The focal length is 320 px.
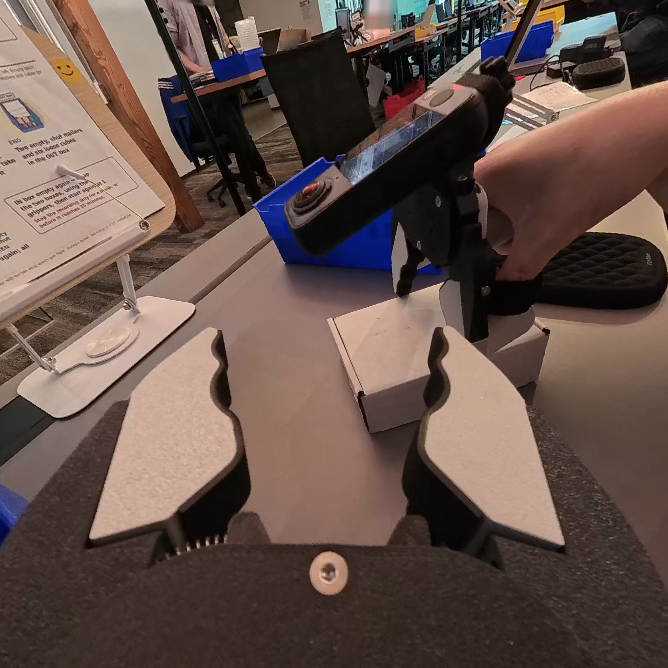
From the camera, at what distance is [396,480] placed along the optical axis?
23.9 centimetres

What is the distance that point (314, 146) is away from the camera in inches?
54.41

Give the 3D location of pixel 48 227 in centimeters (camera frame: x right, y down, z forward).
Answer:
(-30.0, -11.0, 34.3)

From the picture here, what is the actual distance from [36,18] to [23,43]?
4.759m

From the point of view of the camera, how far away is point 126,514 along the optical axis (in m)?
0.058

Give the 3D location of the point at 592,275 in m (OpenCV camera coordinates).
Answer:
(0.263, -0.059, 0.333)

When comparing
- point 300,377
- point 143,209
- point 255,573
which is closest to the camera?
point 255,573

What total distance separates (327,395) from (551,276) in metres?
0.268

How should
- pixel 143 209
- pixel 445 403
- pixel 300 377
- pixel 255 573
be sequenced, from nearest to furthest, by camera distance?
pixel 255 573 < pixel 445 403 < pixel 300 377 < pixel 143 209

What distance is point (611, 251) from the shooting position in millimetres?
355

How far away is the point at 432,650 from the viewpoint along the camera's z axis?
0.133 feet

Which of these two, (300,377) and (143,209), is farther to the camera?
(143,209)

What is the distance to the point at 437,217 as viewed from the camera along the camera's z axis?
191mm

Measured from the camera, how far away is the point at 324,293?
0.458 meters

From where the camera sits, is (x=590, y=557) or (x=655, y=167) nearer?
(x=590, y=557)

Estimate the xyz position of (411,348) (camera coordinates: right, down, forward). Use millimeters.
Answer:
(62, 13, 261)

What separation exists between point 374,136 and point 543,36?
6.479 feet

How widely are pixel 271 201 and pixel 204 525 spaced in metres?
0.513

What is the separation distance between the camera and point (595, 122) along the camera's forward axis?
6.86 inches

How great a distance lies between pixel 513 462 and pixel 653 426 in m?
0.250

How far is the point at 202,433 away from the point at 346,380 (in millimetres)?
255

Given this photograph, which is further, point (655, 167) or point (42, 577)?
point (655, 167)

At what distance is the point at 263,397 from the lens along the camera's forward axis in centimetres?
33.3
